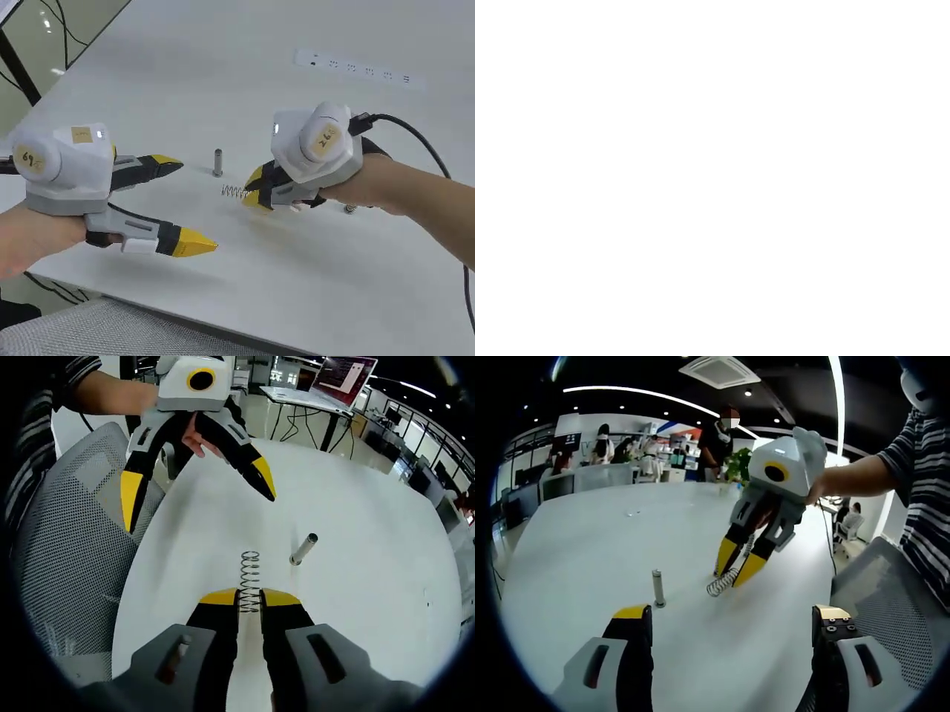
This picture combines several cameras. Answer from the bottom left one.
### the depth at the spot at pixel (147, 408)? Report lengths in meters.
0.107 m.

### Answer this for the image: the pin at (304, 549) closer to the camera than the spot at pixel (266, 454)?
Yep.

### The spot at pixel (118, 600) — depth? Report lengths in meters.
0.158 m.

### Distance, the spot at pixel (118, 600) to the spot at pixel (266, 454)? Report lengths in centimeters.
45.1 cm.

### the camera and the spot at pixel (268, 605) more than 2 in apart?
Yep.

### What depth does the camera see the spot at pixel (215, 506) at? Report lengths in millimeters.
250 mm.

